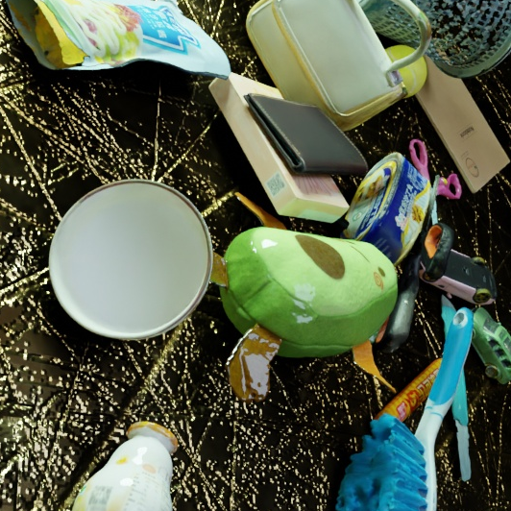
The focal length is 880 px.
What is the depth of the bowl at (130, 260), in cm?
63.7
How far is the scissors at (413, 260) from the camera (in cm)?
88.5
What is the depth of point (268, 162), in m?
0.814
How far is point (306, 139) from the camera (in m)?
0.823
